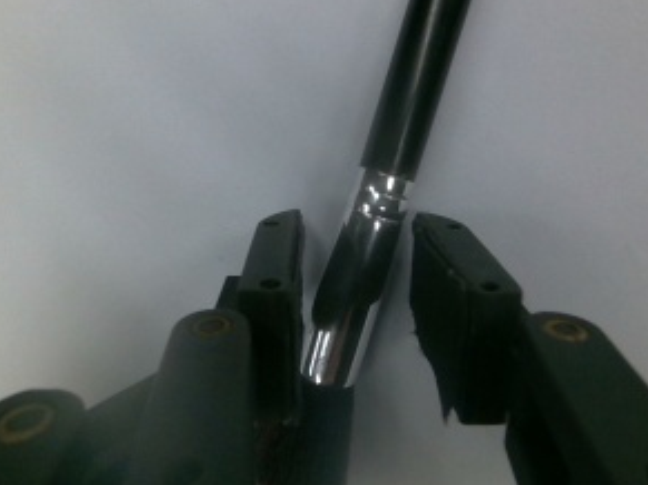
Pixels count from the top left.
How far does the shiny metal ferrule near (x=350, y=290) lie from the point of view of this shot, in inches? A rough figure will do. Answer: 3 in.
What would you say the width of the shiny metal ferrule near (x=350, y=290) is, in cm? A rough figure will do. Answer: 1 cm.
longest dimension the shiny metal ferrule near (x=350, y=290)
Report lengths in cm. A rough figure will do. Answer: 4 cm.
